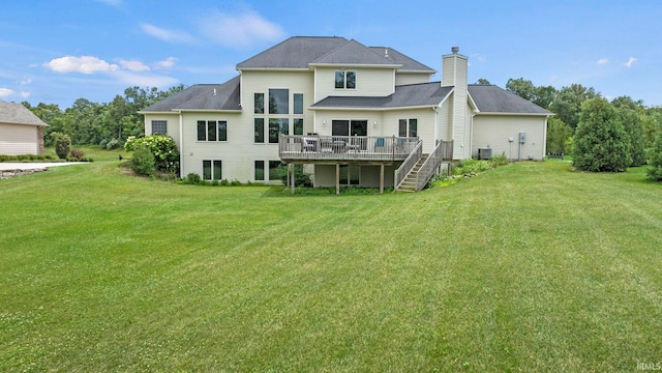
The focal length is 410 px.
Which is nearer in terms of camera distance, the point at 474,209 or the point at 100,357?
the point at 100,357

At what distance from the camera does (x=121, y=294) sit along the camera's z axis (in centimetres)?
616

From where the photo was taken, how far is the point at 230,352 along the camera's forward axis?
14.6 feet

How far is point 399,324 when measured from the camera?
4824 millimetres

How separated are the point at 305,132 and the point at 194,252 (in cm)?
1631

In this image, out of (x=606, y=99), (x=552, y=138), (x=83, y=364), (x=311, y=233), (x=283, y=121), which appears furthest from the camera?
(x=552, y=138)

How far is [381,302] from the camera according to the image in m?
5.44

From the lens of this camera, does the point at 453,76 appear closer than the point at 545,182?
No

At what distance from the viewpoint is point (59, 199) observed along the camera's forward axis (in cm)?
1477

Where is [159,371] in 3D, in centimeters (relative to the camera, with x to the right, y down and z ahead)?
(-173, 187, 417)

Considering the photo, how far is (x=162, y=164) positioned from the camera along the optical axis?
2480cm

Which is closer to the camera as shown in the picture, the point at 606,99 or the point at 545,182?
the point at 545,182

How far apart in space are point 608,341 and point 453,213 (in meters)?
6.32

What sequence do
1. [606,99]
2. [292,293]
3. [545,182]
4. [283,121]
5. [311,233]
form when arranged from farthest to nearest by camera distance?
[283,121] → [606,99] → [545,182] → [311,233] → [292,293]

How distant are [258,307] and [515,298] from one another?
335 cm

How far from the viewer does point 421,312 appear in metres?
5.07

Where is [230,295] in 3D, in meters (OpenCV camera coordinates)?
(-1.45, 1.57, 5.93)

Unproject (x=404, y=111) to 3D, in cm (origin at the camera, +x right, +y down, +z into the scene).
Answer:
(377, -383, 2105)

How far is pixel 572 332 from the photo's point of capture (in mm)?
4453

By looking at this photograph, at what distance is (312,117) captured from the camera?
23969mm

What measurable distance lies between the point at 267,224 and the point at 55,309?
582 centimetres

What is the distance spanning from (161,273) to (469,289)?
16.5 ft

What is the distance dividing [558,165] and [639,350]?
18.9 metres
